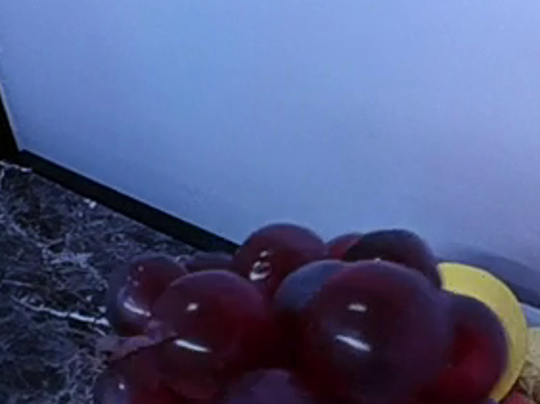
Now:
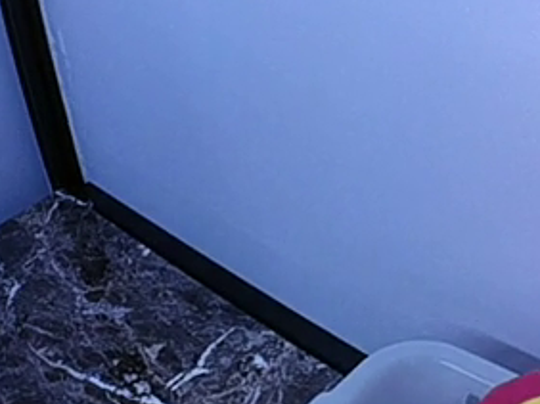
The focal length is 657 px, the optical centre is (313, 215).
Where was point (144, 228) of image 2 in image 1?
[84, 185]
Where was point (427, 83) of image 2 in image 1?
[323, 61]
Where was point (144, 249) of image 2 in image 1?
[90, 203]
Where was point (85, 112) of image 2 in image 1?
[19, 90]
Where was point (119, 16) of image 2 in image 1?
[55, 10]
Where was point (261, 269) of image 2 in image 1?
[193, 206]
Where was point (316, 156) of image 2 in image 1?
[237, 116]
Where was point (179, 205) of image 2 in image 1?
[115, 162]
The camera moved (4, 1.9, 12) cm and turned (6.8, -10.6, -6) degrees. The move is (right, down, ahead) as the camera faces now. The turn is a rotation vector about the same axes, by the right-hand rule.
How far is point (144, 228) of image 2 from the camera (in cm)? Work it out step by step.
Same point in image 1: (84, 185)
Lens distortion: too large to triangulate
Depth by eye ≈ 61.5 cm
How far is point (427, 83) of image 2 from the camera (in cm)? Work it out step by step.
Same point in image 1: (323, 61)
Lens distortion: small
With the camera's turn undone = (323, 61) rotated by (-6.8, 10.6, 6) degrees = (457, 147)
Parallax in y = 147 - 83 = 64 px
Pixels from centre = 147 - 215 = -68 px
Depth = (focal length × move down - pixels from centre × move ahead) / parallax = (657 × 1.9 - (-68) × 12) / 64 = (1248.3 - (-816)) / 64 = 2064.3 / 64 = 32.3 cm
